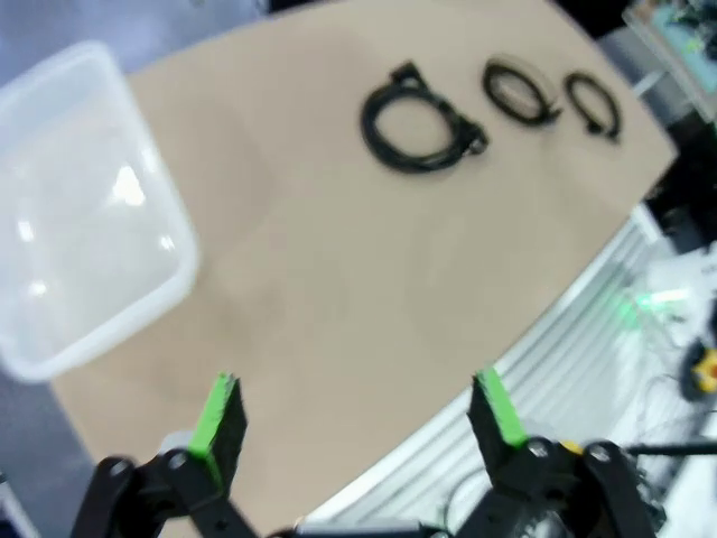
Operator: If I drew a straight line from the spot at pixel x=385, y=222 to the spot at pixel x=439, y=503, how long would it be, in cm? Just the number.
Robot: 43.0
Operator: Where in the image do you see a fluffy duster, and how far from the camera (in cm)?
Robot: Not found.
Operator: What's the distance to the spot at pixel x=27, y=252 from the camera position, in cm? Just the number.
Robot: 36.3
